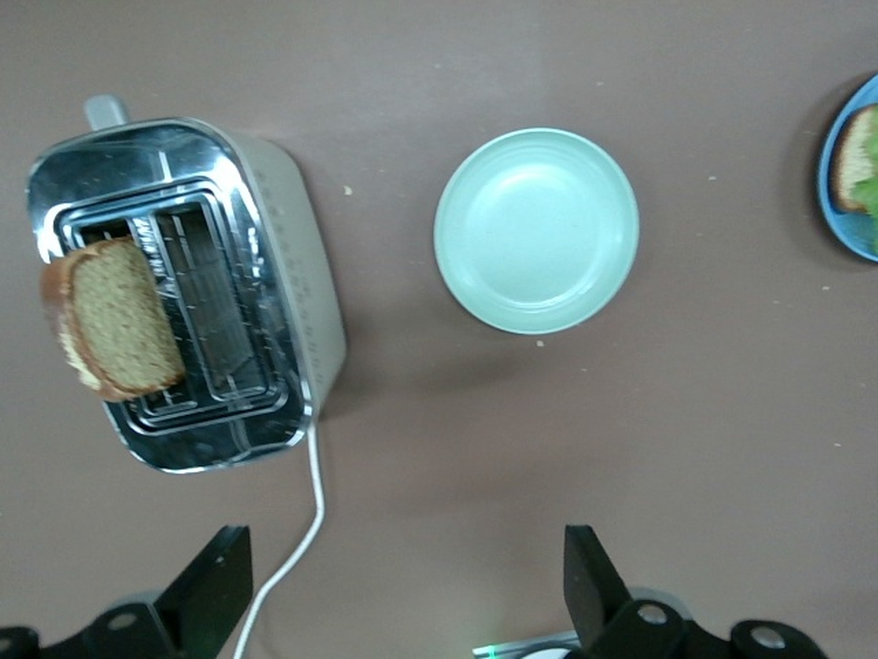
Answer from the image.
1. check: width of the pale mint-green plate at [535, 234] < 100 millimeters? Return a boolean.
False
2. Let's figure out how wide the bread slice at [107, 319] is. No need to be exact.
75 millimeters.
3. what is distance between the blue plate at [855, 229] and the pale mint-green plate at [535, 234]
No need to be exact.
331 millimeters.
